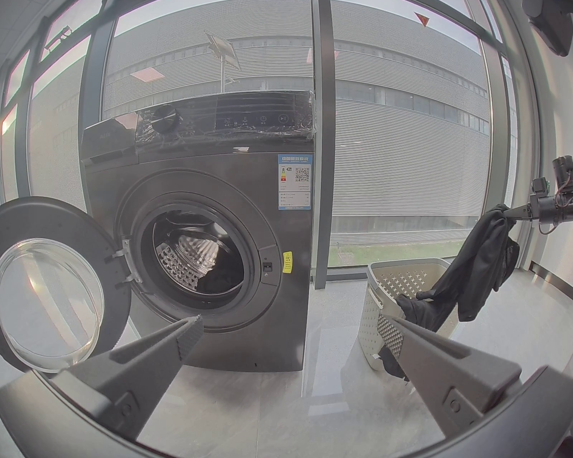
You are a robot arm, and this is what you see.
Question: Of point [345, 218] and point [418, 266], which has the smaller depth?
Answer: Point [418, 266].

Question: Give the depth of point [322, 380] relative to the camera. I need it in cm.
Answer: Roughly 54.5 cm.

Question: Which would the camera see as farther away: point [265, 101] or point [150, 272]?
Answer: Point [150, 272].

